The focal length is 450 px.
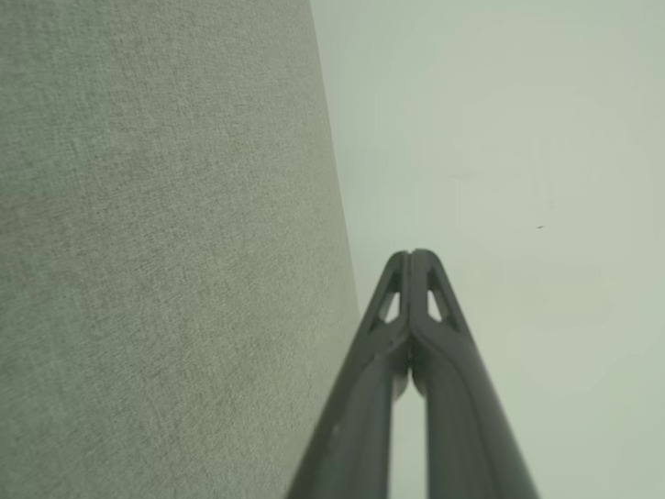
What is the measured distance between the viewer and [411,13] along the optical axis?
1.611 feet

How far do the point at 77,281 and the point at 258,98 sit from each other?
223mm

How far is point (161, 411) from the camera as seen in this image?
218mm

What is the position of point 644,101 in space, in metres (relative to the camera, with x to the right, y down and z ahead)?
(0.353, -0.171, 0.448)

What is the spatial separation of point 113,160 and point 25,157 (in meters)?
0.042

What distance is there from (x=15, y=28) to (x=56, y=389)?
0.429 ft

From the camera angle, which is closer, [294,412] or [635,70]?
[294,412]

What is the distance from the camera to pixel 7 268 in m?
0.160

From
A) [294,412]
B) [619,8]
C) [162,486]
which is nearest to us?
[162,486]

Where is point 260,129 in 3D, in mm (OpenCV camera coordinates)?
(-54, -93, 355)

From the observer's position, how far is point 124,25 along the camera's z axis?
0.745ft

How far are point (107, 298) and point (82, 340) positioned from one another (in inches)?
0.80

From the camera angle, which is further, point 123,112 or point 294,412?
point 294,412

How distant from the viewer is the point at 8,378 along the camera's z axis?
15.6 cm

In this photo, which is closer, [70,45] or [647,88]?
[70,45]

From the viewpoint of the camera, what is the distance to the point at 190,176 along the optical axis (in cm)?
26.1

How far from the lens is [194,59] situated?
281 mm

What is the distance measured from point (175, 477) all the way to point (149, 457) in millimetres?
21

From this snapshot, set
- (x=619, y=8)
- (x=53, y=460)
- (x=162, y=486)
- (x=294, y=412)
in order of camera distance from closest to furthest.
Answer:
1. (x=53, y=460)
2. (x=162, y=486)
3. (x=294, y=412)
4. (x=619, y=8)

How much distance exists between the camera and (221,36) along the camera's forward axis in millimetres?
318

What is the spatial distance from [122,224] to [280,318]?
15.5 cm

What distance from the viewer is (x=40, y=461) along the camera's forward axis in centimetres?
16.4

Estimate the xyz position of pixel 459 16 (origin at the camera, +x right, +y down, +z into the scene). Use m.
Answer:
(0.142, -0.262, 0.474)
